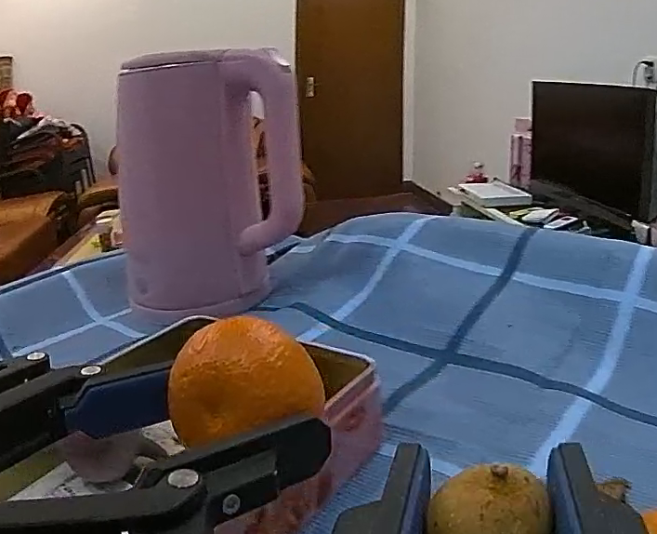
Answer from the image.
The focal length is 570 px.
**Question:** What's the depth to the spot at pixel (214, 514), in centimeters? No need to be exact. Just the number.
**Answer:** 12

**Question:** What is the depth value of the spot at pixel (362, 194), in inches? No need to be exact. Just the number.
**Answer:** 185

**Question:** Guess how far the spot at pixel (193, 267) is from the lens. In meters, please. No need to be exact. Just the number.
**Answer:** 0.49

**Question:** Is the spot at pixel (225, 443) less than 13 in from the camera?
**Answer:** Yes

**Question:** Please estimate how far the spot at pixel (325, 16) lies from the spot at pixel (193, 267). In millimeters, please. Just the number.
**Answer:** 4259

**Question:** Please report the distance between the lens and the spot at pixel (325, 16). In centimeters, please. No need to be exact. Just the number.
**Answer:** 426

